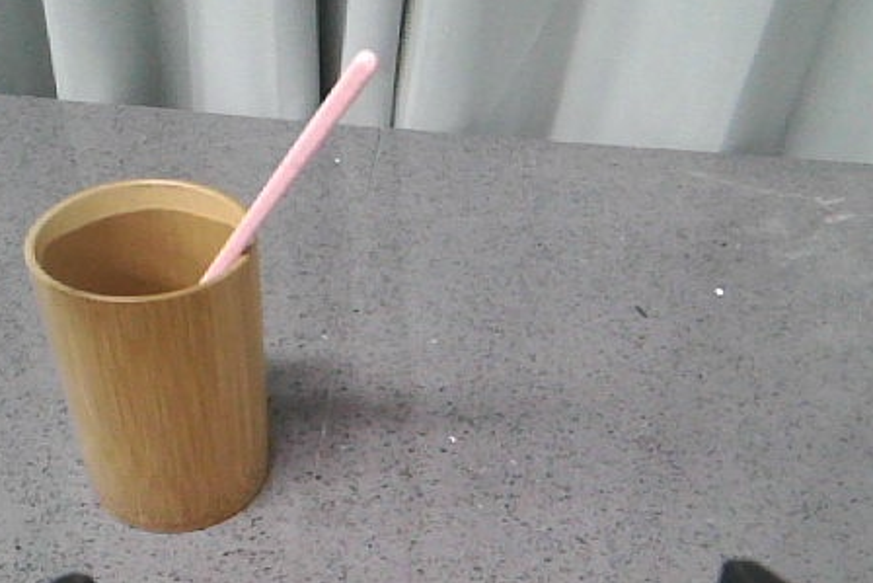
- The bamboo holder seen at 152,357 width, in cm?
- 7.7 cm
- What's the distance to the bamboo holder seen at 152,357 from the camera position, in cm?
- 34.4 cm
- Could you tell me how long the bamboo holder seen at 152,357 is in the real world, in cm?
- 14.8 cm
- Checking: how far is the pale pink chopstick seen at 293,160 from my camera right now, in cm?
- 31.8 cm
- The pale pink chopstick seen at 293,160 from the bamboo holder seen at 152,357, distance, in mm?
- 88 mm
